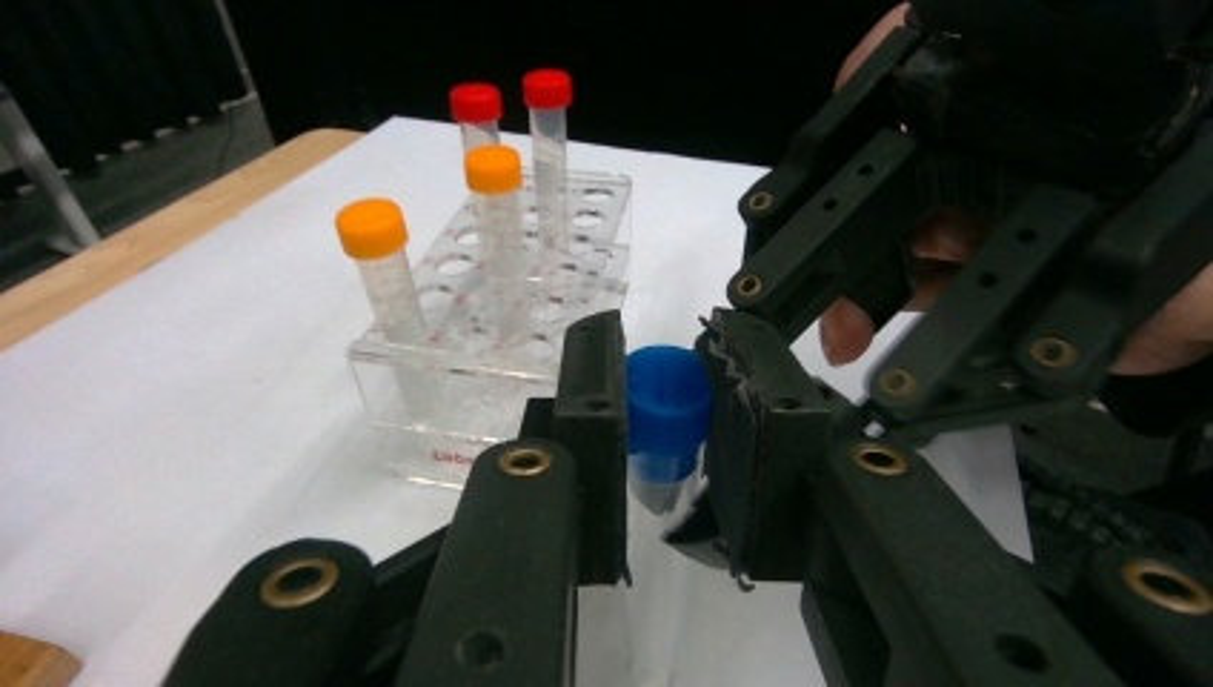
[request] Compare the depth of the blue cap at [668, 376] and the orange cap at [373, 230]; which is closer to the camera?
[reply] The blue cap.
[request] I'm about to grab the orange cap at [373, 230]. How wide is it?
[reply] 2.1 cm.
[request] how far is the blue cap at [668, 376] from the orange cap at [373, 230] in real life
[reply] 13.3 cm.
